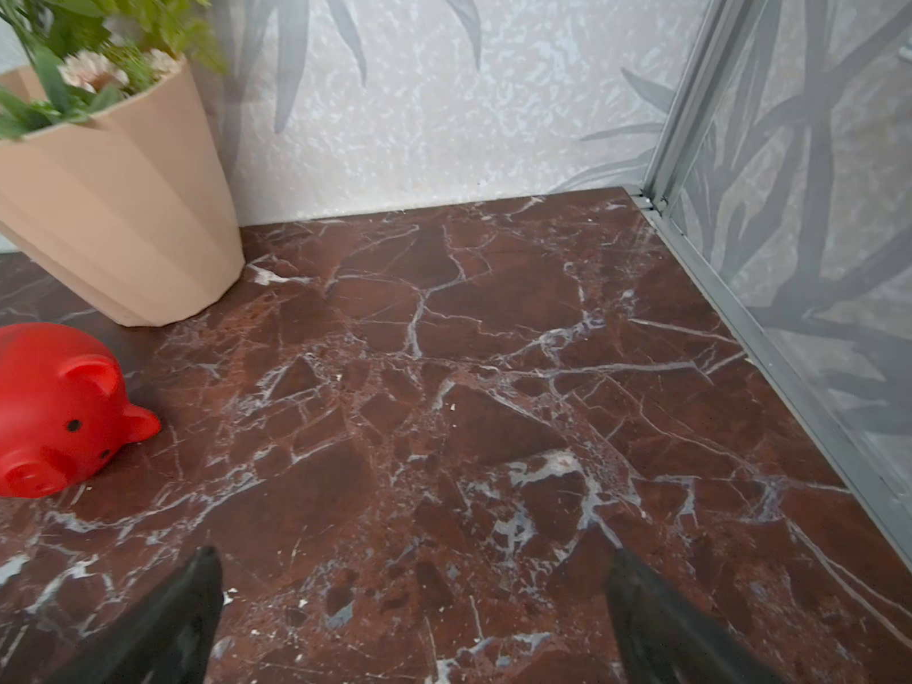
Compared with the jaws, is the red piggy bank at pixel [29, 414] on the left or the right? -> Left.
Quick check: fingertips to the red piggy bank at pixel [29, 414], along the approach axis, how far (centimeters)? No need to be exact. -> 13 cm.
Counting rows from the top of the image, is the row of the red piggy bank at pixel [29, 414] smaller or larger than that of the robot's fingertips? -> Smaller.
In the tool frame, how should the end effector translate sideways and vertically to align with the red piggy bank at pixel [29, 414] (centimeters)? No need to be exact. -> 24 cm left, 5 cm down.
